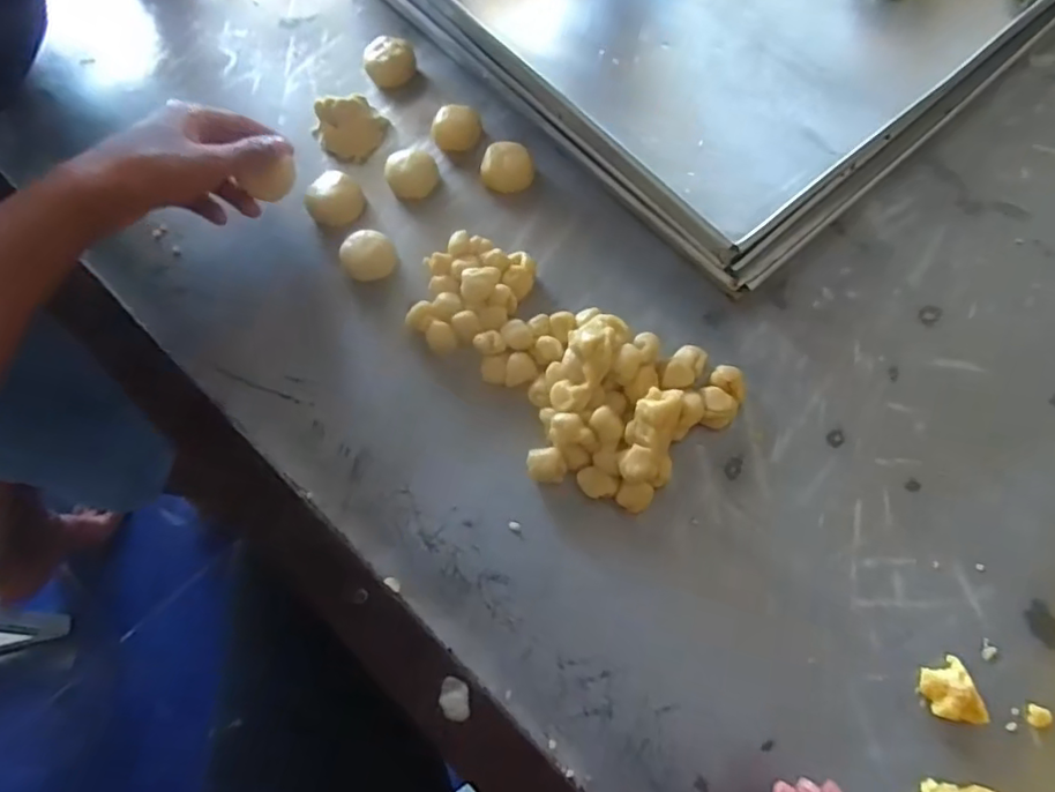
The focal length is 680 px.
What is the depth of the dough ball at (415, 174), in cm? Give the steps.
Endpoints: (383, 174), (440, 174)
Physical span ~ 4.4 cm
Apparent span = 440 - 383 = 57 px
Distance = focal length * physical span / apparent span = 680 * 4.4 / 57 = 52.5 cm
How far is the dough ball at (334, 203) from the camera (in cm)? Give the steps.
Endpoints: (304, 199), (365, 199)
Physical span ~ 4.7 cm
Apparent span = 365 - 304 = 61 px
Distance = focal length * physical span / apparent span = 680 * 4.7 / 61 = 52.4 cm
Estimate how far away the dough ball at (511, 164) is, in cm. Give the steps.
Endpoints: (479, 168), (535, 168)
Physical span ~ 4.4 cm
Apparent span = 535 - 479 = 56 px
Distance = focal length * physical span / apparent span = 680 * 4.4 / 56 = 53.4 cm
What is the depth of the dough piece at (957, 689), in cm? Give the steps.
Endpoints: (945, 656), (981, 725)
Physical span ~ 4.3 cm
Apparent span = sqrt((981 - 945)**2 + (725 - 656)**2) = 78 px
Distance = focal length * physical span / apparent span = 680 * 4.3 / 78 = 37.5 cm
